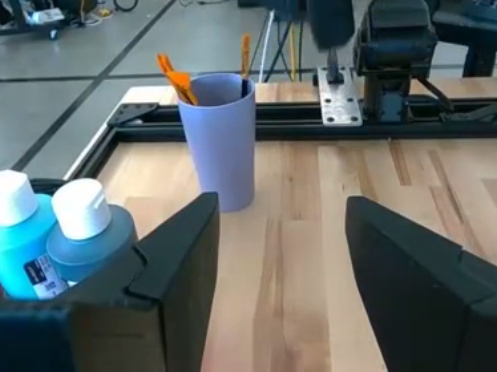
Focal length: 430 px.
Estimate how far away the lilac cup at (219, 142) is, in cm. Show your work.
Actual span ≈ 6.7 cm
Edges: (186, 142), (254, 142)
Span in the image = 254 - 186 = 68 px
Depth = focal length · actual span / span in the image = 430 · 6.7 / 68 = 42.4 cm
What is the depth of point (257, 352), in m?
0.321
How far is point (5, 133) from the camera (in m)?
2.448
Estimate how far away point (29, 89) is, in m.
2.932
